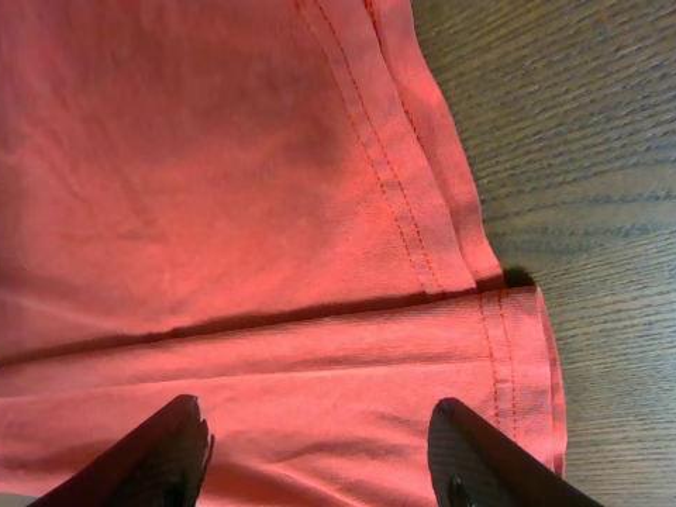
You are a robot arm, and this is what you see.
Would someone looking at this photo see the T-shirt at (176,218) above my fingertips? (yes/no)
Yes.

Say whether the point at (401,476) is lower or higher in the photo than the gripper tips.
In the photo, the point at (401,476) appears lower than the gripper tips.

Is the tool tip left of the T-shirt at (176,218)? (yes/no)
no

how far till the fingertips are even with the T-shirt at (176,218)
The forward offset of the T-shirt at (176,218) from the gripper's fingertips along the tool axis is 12.1 centimeters.

